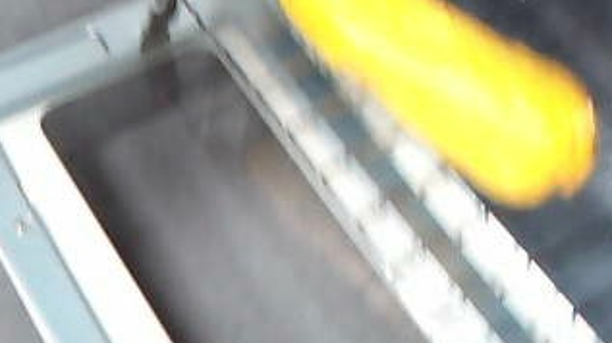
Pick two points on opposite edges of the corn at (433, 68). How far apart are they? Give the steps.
Real size ≈ 4.5 cm
Edges: (400, 125), (466, 14)
Size in pixels = √((466 - 400)² + (125 - 14)²) = 129 px
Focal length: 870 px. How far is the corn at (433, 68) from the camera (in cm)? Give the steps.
Depth = focal length × real size / size in pixels = 870 × 4.5 / 129 = 30.3 cm
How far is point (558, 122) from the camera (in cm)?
28.1
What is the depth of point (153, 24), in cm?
44.4
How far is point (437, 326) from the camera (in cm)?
36.7
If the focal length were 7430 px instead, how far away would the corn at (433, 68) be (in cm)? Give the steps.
Depth = focal length × real size / size in pixels = 7430 × 4.5 / 129 = 259.2 cm
